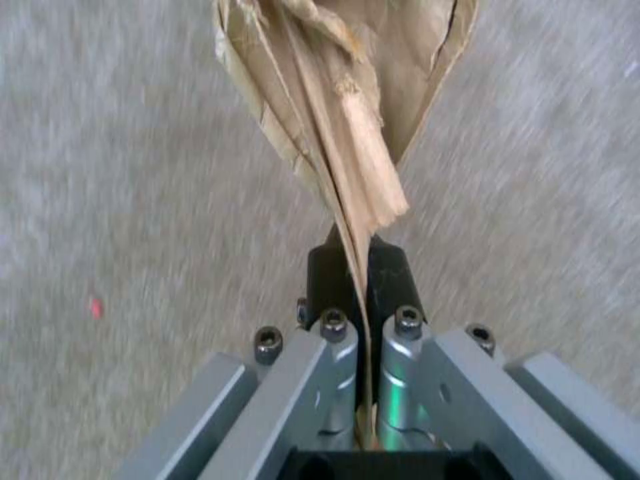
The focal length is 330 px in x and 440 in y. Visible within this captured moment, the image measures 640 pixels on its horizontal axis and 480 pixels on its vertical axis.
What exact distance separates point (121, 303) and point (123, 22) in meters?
0.132

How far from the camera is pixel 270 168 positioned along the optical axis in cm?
20.7

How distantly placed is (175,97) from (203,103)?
17 millimetres

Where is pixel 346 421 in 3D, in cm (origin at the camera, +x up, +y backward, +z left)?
(-4.1, -9.6, -0.7)

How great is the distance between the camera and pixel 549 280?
225 millimetres

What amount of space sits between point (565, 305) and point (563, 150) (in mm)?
84

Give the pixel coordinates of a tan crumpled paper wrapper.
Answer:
(341, 114)

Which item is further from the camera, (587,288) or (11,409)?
(587,288)

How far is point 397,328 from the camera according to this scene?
0.093m

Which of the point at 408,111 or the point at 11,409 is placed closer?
the point at 408,111

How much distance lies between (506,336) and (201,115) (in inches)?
9.02

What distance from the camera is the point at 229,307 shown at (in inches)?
7.81

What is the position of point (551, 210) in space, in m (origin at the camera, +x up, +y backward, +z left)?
(0.016, -0.229, -0.164)

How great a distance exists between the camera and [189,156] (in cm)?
20.2

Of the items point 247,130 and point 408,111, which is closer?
point 408,111

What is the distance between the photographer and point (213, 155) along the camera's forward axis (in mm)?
203

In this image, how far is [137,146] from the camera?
19.8cm

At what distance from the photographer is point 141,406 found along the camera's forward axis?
188mm
